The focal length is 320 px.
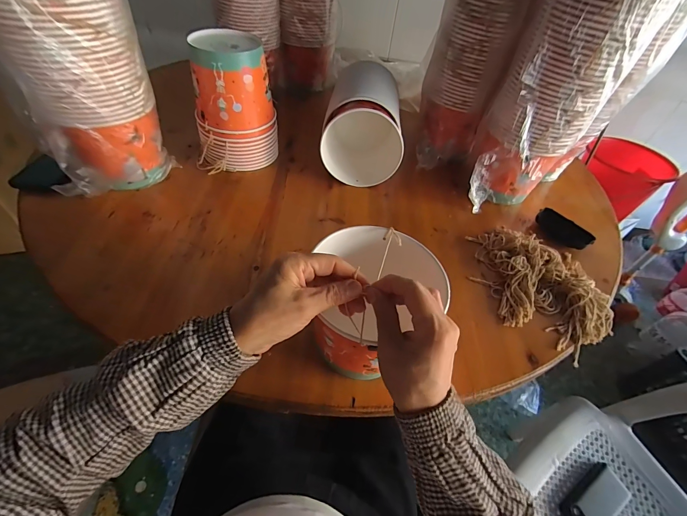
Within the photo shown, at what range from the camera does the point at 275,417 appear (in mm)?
568

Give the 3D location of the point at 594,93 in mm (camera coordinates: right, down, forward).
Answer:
(399, -262, 503)

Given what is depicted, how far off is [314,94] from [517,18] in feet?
2.056

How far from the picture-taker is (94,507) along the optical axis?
842 mm

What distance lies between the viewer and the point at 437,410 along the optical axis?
0.249 meters

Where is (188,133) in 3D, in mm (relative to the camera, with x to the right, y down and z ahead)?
(-380, -304, 772)

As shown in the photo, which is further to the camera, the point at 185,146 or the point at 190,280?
the point at 185,146

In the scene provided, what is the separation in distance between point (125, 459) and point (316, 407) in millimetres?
194

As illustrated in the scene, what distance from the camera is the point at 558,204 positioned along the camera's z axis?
2.474 ft

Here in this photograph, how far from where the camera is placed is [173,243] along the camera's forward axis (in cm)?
53.7

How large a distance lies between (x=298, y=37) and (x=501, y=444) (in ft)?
4.733

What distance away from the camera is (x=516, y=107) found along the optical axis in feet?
1.744

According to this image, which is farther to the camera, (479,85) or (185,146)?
(185,146)

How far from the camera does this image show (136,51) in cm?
49.7

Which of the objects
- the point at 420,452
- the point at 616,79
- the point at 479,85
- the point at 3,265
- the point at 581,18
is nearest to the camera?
the point at 420,452

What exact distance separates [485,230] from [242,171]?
525 millimetres

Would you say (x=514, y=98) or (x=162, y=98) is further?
(x=162, y=98)

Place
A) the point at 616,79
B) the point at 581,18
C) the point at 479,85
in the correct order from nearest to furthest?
the point at 581,18
the point at 616,79
the point at 479,85

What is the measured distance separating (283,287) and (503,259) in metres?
0.451

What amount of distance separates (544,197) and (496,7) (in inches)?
17.12

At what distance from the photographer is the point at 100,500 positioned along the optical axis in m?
0.856

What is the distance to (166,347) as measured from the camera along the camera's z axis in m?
0.240

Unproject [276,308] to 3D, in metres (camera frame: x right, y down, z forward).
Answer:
(-0.053, 0.040, 0.249)
